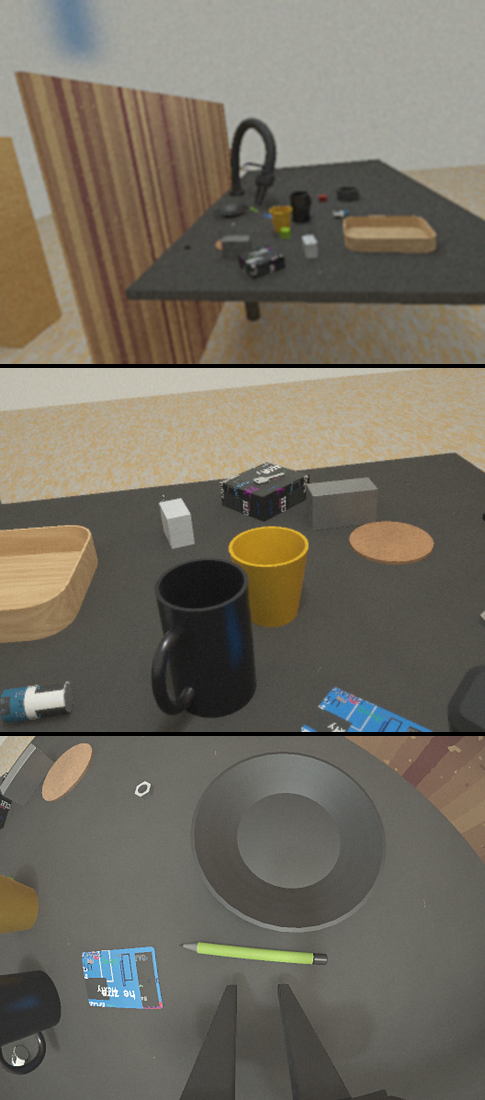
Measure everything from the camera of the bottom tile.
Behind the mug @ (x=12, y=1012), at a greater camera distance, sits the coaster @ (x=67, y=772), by 8.2 cm.
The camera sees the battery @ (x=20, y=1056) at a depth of 17.7 cm.
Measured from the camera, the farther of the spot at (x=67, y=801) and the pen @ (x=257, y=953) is the spot at (x=67, y=801).
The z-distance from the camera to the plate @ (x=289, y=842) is 17.7 cm.
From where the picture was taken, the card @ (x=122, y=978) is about 18.6 cm away.
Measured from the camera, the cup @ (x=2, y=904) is 14.5 cm away.
